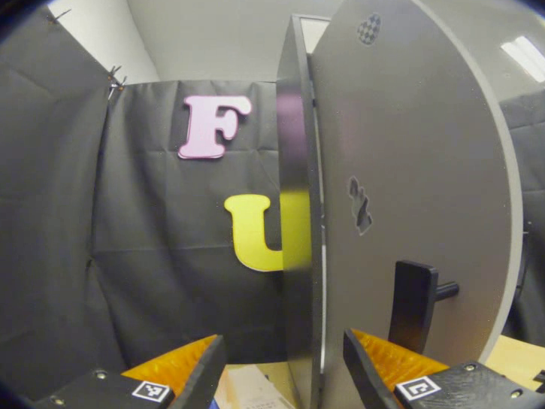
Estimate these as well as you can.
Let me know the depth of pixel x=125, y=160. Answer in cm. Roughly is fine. I'd say 82 cm.
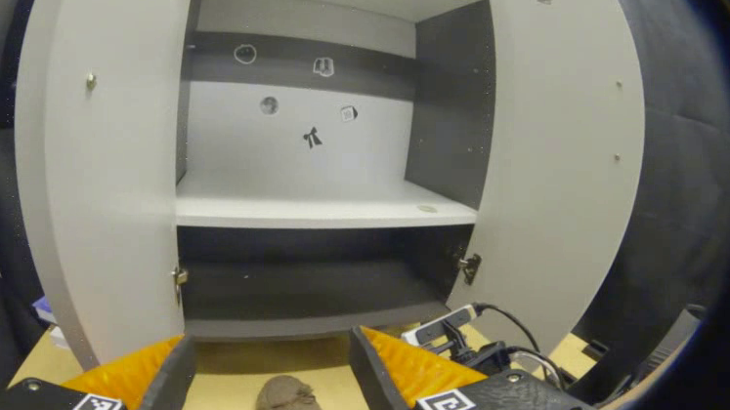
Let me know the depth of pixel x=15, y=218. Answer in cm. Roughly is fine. I'd say 36 cm.
